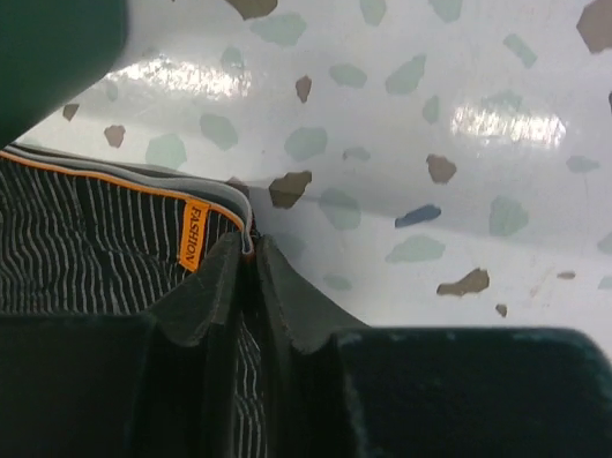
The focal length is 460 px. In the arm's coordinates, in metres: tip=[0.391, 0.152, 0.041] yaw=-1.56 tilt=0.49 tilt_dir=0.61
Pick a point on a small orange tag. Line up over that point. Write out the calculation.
Small orange tag: pixel (198, 210)
Spot straight below the gripper: (269, 202)
Gap right in the image ~ -0.026 m
Gap up in the image ~ -0.003 m
Image right, in the arm's axes = (cos(yaw), sin(yaw)) = (cos(-1.56), sin(-1.56)) = (0.011, -1.000)
Image up, in the arm's axes = (-sin(yaw), cos(yaw)) = (1.000, 0.011)
Move = gap right * image right + gap up * image up = -0.026 * (0.011, -1.000) + (-0.003) * (1.000, 0.011) = (-0.003, 0.026) m
Goal = tip + move = (0.391, 0.152) + (-0.003, 0.026) = (0.388, 0.178) m
Length of the move = sqrt((-0.003)**2 + 0.026**2) = 0.026 m
Already lined up (within 0.02 m)? 0.026 >= 0.02, so no
